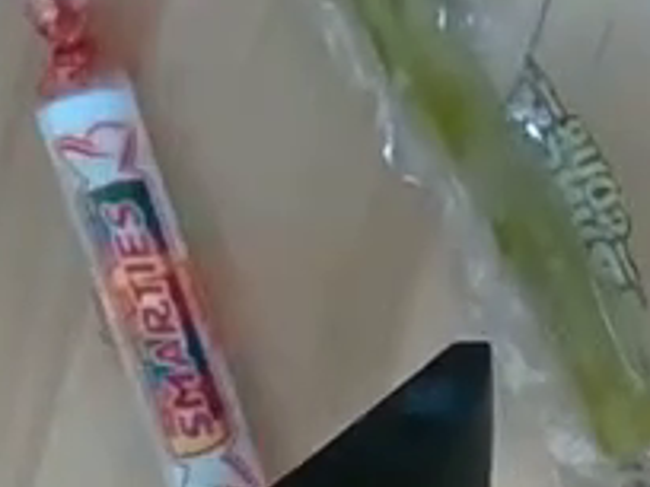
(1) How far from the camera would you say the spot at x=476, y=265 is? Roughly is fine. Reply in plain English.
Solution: It's about 5 inches away.
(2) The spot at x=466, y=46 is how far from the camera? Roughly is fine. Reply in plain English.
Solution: Close to 5 inches.
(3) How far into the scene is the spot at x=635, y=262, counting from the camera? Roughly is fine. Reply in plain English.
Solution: Maybe 5 inches.
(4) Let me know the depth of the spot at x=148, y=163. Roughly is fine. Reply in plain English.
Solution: Roughly 6 inches from the viewpoint.
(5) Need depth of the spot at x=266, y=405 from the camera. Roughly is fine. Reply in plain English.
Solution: Its depth is about 6 inches.
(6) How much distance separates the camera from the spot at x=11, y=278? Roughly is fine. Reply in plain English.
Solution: Looks like 6 inches.
